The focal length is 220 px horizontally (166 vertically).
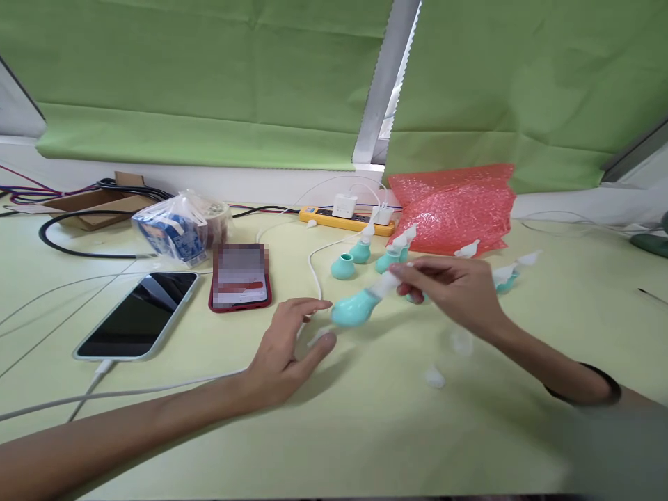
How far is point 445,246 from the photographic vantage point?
44.3cm

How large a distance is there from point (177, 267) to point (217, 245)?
7.5cm

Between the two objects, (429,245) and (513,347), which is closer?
(513,347)

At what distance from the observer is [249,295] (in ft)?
0.97

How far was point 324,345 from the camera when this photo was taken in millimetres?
188

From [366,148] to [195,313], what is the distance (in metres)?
0.58

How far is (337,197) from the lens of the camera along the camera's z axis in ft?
1.52

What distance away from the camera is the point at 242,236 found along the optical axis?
43.4 cm

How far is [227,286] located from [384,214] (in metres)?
0.35

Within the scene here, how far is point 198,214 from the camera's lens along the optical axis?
300mm

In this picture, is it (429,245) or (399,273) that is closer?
(399,273)

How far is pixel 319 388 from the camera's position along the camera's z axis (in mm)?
216

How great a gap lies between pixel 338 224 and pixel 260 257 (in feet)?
0.70

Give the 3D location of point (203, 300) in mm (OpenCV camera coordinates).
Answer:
(-177, 90, 285)

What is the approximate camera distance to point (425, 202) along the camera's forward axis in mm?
455

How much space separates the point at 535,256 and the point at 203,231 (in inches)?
19.08

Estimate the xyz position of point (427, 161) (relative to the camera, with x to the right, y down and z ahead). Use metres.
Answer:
(0.211, -0.267, 0.523)

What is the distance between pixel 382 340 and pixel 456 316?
13.1cm

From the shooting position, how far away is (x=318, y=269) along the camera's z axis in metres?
0.38

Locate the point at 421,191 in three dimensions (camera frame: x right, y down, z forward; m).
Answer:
(0.182, -0.163, 0.481)
